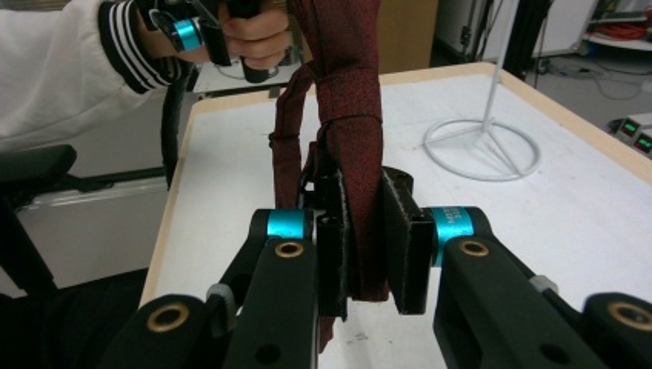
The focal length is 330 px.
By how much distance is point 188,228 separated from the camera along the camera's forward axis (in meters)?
0.346

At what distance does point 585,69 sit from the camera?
2.203 meters

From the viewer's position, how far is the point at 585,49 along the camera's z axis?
231.5cm

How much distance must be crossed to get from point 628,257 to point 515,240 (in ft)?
0.286

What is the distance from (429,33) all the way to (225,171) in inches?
62.29

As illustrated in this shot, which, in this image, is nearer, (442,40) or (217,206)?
(217,206)

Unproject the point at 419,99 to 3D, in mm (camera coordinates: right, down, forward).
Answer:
(152, -139, 539)

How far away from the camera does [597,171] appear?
37.2 centimetres

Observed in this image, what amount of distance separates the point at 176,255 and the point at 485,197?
0.319 meters

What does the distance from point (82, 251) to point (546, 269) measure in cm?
152.1

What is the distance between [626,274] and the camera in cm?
27.1

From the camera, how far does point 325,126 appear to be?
0.325 ft

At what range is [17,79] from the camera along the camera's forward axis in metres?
0.312

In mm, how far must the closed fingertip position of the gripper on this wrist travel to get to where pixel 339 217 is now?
28

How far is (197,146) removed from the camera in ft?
1.542

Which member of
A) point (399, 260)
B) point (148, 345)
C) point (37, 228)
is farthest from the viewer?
point (37, 228)

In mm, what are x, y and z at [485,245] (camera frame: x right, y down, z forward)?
(34, 13, 71)

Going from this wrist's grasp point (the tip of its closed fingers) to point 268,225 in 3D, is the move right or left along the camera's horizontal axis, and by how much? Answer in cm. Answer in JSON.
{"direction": "left", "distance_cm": 2.4}

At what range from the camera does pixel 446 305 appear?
0.074 metres

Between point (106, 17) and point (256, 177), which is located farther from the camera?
point (256, 177)

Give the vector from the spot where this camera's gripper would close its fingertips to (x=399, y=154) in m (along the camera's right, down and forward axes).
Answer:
(0.085, -0.047, 0.311)

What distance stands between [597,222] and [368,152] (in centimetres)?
33.5

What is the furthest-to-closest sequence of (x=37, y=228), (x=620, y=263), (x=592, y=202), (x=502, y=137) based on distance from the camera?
(x=37, y=228)
(x=502, y=137)
(x=592, y=202)
(x=620, y=263)

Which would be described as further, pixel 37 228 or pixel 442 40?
pixel 442 40

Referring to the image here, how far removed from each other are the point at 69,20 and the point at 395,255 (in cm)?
35.5

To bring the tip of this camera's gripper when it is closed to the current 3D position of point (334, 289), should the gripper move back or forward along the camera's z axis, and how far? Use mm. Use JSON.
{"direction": "back", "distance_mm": 30}

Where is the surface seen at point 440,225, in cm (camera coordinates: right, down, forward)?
(2.8, 1.0, 8.0)
